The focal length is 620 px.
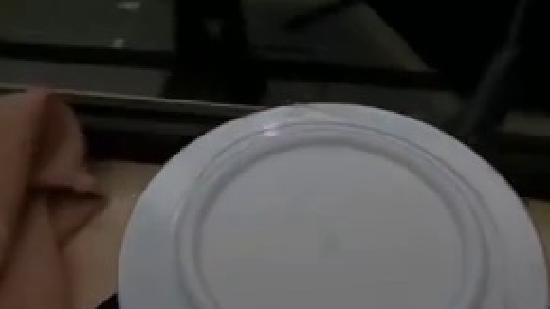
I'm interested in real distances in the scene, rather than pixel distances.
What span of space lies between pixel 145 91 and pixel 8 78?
1.188ft

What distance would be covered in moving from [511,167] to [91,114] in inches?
6.87

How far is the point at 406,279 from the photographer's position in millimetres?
70

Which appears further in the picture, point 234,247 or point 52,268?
point 52,268

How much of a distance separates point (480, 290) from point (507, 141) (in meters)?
0.200

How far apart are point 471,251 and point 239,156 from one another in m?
0.031

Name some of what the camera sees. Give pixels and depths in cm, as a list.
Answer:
- white-lidded jar (334, 279): 7.0 cm

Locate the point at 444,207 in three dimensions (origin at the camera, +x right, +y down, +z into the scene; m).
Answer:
(0.021, 0.007, 0.077)

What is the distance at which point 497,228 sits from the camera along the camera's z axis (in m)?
0.077

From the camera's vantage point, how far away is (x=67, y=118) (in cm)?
24.6

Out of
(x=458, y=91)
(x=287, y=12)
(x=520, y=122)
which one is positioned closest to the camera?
(x=520, y=122)

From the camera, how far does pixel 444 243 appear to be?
74mm

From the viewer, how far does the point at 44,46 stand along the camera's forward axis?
1672mm

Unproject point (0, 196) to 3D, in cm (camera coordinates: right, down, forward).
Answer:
(-10.1, 1.5, 22.4)

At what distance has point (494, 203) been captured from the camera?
0.079m

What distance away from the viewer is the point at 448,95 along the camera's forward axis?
1592 mm

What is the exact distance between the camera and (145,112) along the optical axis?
265 millimetres

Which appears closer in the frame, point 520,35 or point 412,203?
point 412,203
